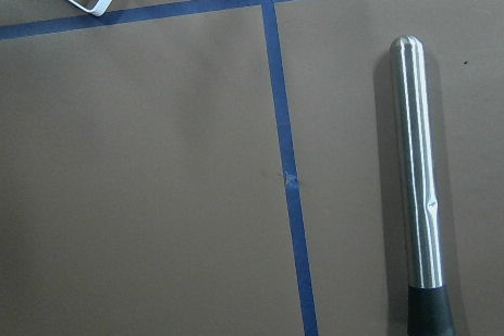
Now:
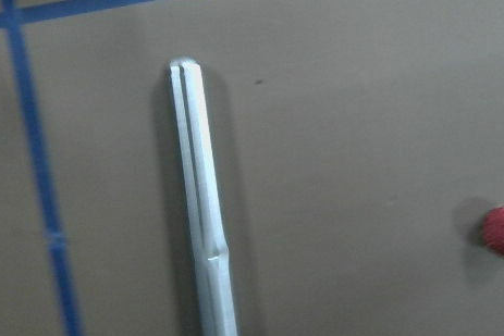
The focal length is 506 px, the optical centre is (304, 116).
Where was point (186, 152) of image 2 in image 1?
[403, 117]
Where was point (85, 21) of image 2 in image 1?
[325, 2]
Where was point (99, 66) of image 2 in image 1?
[334, 41]
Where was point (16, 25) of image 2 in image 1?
[269, 3]
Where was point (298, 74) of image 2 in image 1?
[501, 57]
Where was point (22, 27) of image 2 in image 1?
[273, 5]
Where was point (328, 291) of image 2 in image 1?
out of view
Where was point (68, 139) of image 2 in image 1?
[305, 99]
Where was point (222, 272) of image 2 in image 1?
[430, 221]
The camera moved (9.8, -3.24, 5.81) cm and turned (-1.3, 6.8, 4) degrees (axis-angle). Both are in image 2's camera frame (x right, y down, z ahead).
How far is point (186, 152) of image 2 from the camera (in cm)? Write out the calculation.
Same point in image 1: (403, 117)
Lens distortion: small
Without the rotation = (403, 117) rotated by (1.3, -6.8, -4) degrees = (341, 101)
Disparity in x = 341 - 186 = 155 px
Pixels from centre = 341 - 304 = 37 px
Depth = (focal length × move right - pixels from centre × move ahead) / disparity = (506 × 9.8 - 37 × 5.81) / 155 = (4958.8 - 214.97) / 155 = 4743.83 / 155 = 30.6 cm
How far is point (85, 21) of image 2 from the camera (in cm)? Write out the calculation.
Same point in image 1: (325, 2)
Lens distortion: small
Without the rotation = (325, 2) rotated by (1.3, -6.8, -4) degrees = (256, -10)
Disparity in x = 256 - 85 = 171 px
Pixels from centre = 256 - 304 = -48 px
Depth = (focal length × move right - pixels from centre × move ahead) / disparity = (506 × 9.8 - (-48) × 5.81) / 171 = (4958.8 - (-278.88)) / 171 = 5237.68 / 171 = 30.6 cm
